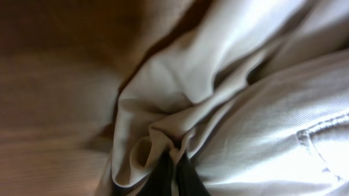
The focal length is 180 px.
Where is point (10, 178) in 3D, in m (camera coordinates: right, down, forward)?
(-0.112, 0.055, 0.120)

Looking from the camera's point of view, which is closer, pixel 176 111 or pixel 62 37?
pixel 62 37

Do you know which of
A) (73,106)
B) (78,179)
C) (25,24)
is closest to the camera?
(25,24)

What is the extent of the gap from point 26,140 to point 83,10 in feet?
0.28

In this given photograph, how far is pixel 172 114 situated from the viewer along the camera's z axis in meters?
0.10

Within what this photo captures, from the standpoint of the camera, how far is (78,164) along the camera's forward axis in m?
0.13

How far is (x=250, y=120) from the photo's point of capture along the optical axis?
0.328 feet

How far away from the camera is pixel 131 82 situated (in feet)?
0.29

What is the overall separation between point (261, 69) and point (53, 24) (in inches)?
4.12

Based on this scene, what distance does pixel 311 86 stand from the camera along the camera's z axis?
0.10 meters

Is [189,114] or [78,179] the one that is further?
[78,179]

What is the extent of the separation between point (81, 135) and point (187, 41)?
0.09 m

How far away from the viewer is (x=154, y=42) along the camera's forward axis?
0.266 ft

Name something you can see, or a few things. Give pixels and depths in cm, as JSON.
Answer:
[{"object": "beige trousers", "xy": [261, 109], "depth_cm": 9.9}]

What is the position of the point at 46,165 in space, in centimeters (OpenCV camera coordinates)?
(-8.8, 4.6, 12.0)

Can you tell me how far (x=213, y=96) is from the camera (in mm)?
98

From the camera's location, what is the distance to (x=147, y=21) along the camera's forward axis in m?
0.08

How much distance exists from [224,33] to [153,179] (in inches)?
2.73
